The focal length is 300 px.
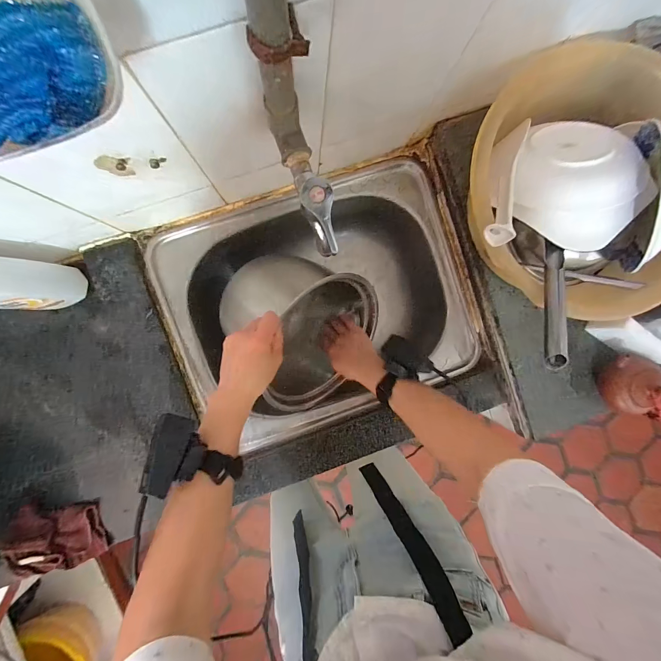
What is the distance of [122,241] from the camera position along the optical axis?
0.452 meters

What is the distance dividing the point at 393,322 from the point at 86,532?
0.655 meters

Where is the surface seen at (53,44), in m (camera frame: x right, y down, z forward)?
(-0.137, -0.141, 0.150)

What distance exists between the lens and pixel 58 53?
15.2cm

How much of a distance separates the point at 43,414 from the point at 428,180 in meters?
0.732

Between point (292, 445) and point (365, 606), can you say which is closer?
point (365, 606)

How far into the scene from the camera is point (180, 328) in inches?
18.98

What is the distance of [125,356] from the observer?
0.474m

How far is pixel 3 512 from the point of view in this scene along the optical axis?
477 mm

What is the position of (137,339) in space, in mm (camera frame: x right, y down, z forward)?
(-297, 14, 466)

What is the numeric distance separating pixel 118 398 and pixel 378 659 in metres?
0.485

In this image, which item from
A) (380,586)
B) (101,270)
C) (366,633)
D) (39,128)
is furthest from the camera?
(101,270)

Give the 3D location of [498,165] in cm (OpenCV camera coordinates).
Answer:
(21.1, -20.8, 38.1)

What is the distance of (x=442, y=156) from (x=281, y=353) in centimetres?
38.0

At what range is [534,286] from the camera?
1.175 ft

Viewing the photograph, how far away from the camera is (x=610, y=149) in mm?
351

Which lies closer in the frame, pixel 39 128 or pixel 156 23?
pixel 39 128

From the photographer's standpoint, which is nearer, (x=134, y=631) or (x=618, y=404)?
(x=134, y=631)

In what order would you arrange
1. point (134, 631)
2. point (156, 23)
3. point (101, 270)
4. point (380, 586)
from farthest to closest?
point (101, 270) > point (380, 586) > point (134, 631) > point (156, 23)

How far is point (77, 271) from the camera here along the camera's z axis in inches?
18.34

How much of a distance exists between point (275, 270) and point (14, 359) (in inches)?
17.15

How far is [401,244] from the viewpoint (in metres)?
0.607

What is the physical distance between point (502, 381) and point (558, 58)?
439 millimetres
